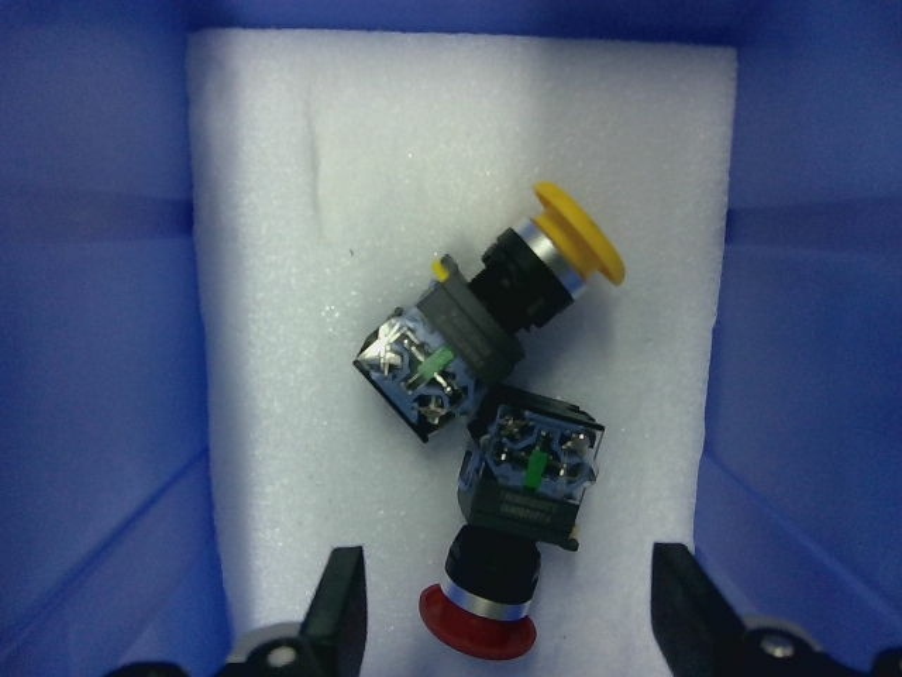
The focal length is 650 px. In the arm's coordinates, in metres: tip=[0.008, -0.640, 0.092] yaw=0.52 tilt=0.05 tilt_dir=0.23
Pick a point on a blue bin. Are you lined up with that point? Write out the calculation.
Blue bin: pixel (110, 578)
Where the gripper would land: (492, 520)
Error right in the image ≈ -0.097 m
Error up in the image ≈ 0.002 m
Image right, in the arm's axes = (cos(yaw), sin(yaw)) = (cos(0.52), sin(0.52)) = (0.868, 0.497)
Image up, in the arm's axes = (-sin(yaw), cos(yaw)) = (-0.497, 0.868)
Move = error right * image right + error up * image up = -0.097 * (0.868, 0.497) + 0.002 * (-0.497, 0.868) = (-0.085, -0.046) m
Target = tip + move = (0.008, -0.640) + (-0.085, -0.046) = (-0.077, -0.686) m
Distance to move = sqrt((-0.085)^2 + (-0.046)^2) = 0.097 m
Lined up (within 0.02 m)? 0.097 >= 0.02, so no
